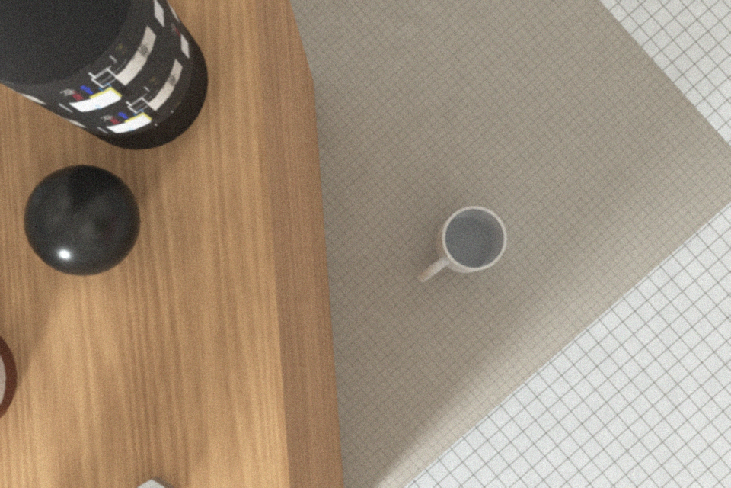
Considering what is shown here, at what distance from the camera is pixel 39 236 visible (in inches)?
16.78

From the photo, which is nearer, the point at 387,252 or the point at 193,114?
the point at 193,114

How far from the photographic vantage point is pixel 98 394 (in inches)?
18.61

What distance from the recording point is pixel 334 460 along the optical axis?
2.870 feet

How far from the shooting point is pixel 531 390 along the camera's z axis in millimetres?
1870

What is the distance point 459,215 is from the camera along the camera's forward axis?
981 mm

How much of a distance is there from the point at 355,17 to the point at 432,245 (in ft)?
0.928

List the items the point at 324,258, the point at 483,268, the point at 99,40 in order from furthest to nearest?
the point at 324,258 > the point at 483,268 > the point at 99,40

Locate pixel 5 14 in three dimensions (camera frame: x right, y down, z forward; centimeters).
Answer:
(-11.4, -7.2, 27.9)

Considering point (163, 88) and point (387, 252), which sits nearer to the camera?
point (163, 88)

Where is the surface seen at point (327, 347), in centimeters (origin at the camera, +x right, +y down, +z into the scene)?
(-3.9, 10.6, 90.8)

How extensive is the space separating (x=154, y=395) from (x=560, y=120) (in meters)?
0.690

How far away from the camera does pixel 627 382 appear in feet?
6.129

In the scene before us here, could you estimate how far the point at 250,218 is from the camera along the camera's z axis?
18.78 inches

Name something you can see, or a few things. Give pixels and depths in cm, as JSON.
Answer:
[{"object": "ball", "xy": [81, 220], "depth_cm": 42.2}]

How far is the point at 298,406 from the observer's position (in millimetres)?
548

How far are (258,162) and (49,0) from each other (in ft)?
0.665

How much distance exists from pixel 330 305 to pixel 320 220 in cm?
11.0
